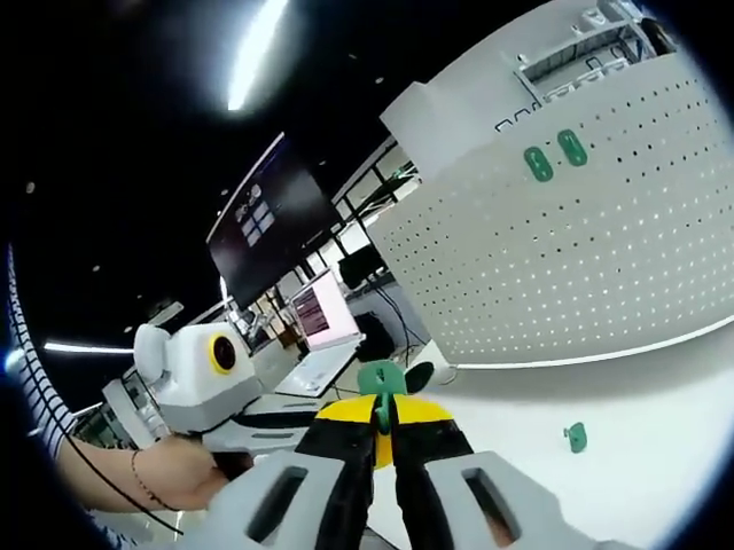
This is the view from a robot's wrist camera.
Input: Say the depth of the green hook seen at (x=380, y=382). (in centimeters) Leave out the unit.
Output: 12.3
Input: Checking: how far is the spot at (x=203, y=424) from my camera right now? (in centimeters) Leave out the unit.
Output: 9.3
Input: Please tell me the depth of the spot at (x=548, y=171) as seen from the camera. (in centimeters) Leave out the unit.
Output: 21.6
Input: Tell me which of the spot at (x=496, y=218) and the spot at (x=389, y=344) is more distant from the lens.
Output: spot at (x=389, y=344)
